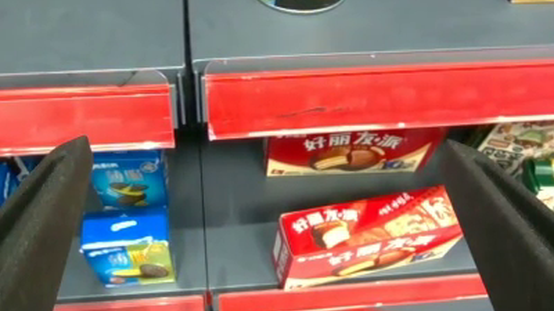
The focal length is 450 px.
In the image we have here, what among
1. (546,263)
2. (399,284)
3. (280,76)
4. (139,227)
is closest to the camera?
(546,263)

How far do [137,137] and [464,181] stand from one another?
0.210 meters

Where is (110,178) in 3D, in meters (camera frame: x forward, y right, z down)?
(0.557, -0.211, 0.030)

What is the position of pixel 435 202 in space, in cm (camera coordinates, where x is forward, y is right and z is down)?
(57.5, 19.3, 5.8)

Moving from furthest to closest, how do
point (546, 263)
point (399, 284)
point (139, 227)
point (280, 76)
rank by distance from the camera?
point (399, 284) > point (139, 227) > point (280, 76) > point (546, 263)

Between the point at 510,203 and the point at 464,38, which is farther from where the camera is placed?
the point at 464,38

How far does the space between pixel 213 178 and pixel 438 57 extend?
1.453 ft

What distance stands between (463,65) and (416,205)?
30.9 centimetres

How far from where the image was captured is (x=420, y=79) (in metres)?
0.288

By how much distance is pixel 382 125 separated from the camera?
30.1 cm

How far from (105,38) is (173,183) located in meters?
0.412

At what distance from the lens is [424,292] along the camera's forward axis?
638mm

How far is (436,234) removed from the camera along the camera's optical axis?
1.860ft

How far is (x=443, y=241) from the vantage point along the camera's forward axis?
0.593 meters

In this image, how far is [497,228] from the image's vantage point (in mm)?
101

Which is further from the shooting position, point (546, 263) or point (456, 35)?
point (456, 35)

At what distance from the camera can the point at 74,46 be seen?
0.269m

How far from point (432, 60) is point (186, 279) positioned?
0.430 meters

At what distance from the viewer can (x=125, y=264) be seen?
20.40 inches

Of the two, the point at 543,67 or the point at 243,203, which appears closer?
the point at 543,67

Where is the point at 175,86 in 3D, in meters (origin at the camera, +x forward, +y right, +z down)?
(0.273, -0.062, -0.042)

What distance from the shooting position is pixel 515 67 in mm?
293

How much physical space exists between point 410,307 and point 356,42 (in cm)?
80.4
